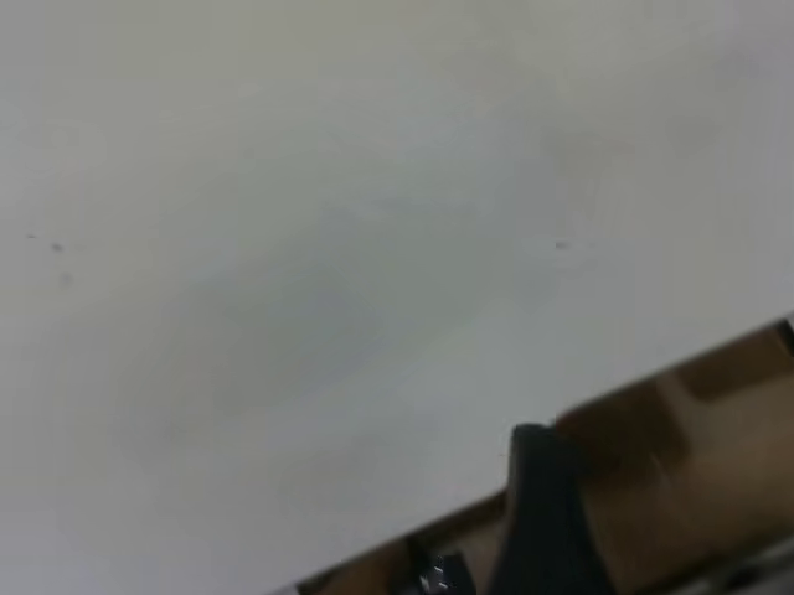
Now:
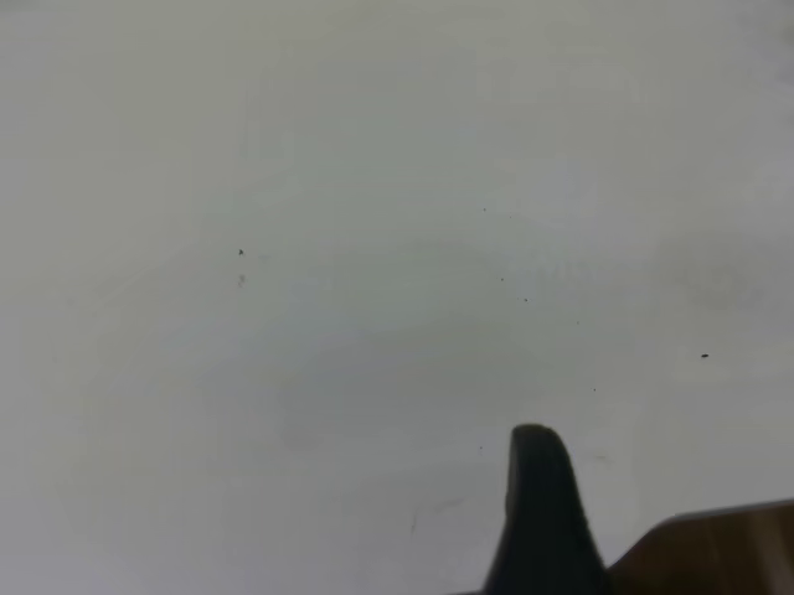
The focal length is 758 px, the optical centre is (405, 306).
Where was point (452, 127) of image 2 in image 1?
[253, 51]
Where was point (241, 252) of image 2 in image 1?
[53, 244]
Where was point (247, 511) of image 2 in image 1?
[136, 520]
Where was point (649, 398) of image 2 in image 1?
[515, 299]
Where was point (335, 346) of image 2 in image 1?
[186, 324]
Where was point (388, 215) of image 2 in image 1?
[208, 166]
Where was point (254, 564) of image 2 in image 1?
[158, 571]
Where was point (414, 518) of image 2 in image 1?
[312, 479]
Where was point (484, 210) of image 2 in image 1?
[310, 138]
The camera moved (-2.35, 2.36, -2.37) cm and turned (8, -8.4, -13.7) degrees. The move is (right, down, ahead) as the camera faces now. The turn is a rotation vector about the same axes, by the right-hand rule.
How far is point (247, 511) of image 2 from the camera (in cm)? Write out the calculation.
Match in image 1: (136, 520)
Lens distortion: small
Corrected for the turn = (136, 520) rotated by (-8, 8.4, 13.7) degrees = (191, 568)
Shift in y = 568 - 511 = 57 px
Pixels from centre = 568 - 306 = 262 px
Depth = (focal length × move down - pixels from centre × move ahead) / shift = (758 × 2.36 - 262 × (-2.37)) / 57 = (1788.88 - (-620.94)) / 57 = 2409.82 / 57 = 42.3 cm
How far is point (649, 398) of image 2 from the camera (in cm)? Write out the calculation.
Match in image 1: (515, 299)
Lens distortion: small
Corrected for the turn = (515, 299) rotated by (-8, 8.4, 13.7) degrees = (618, 447)
Shift in y = 447 - 398 = 49 px
Pixels from centre = 447 - 306 = 141 px
Depth = (focal length × move down - pixels from centre × move ahead) / shift = (758 × 2.36 - 141 × (-2.37)) / 49 = (1788.88 - (-334.17)) / 49 = 2123.05 / 49 = 43.3 cm
